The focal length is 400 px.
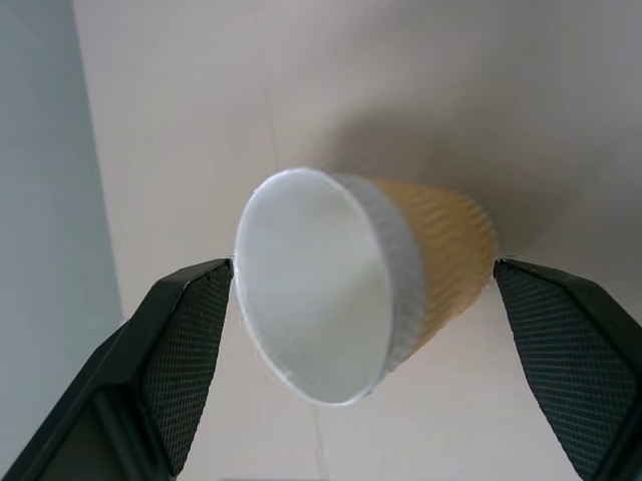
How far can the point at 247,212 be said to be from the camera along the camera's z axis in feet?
0.47

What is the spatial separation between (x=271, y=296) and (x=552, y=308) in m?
0.10

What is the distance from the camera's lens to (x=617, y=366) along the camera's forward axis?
62 mm

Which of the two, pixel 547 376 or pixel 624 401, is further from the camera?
pixel 547 376

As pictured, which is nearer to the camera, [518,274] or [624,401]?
[624,401]

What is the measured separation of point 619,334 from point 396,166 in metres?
0.14

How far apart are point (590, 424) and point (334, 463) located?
0.778 feet

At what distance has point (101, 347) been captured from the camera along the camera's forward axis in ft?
0.20

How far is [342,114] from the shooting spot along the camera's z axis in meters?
0.22

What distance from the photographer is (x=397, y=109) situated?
7.52 inches

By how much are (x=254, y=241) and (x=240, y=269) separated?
0.01 m

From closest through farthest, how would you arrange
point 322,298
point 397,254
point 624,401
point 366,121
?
point 624,401
point 397,254
point 322,298
point 366,121

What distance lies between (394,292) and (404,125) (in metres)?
0.11

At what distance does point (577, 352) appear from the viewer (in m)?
0.07

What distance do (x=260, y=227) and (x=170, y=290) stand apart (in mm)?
75

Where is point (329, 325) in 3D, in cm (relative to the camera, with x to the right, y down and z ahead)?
(0.3, 3.3, 15.8)

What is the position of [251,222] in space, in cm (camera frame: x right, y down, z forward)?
(-2.6, -0.7, 14.5)

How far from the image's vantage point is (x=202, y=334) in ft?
0.26

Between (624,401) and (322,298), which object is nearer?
(624,401)

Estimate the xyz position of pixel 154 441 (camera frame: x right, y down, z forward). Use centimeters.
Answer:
(-2.7, 3.2, 6.3)

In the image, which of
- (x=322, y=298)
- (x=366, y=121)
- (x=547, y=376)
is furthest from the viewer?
(x=366, y=121)

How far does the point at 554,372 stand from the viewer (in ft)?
0.26

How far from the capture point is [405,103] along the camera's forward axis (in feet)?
0.61
